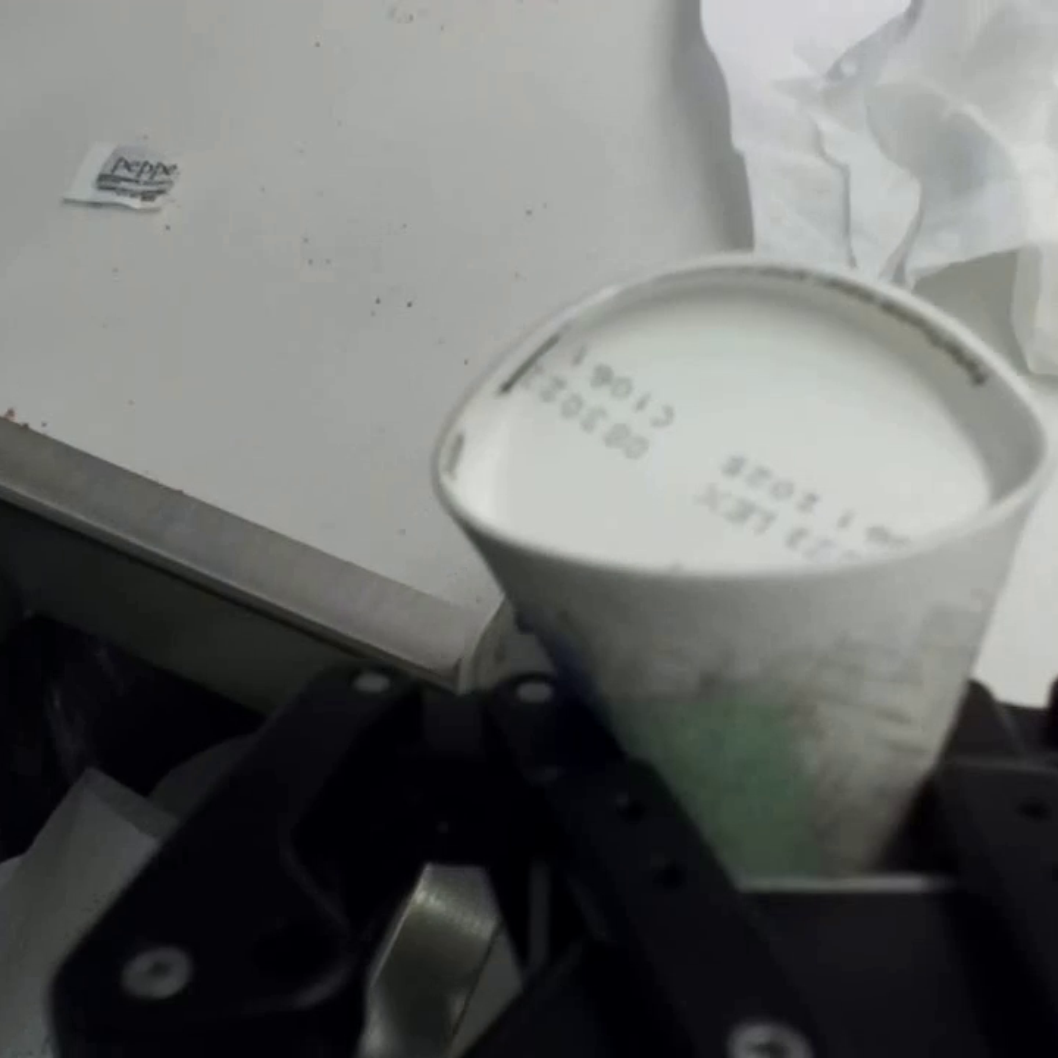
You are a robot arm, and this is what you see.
What gripper opening do I need for the paper cup seen at (745, 453)? A rough figure will do. Tell me briefly.

Maybe 6 centimetres.

nearer the camera? the paper cup seen at (745, 453) or the tissue seen at (929, 152)
Answer in a sentence.

It's the paper cup.

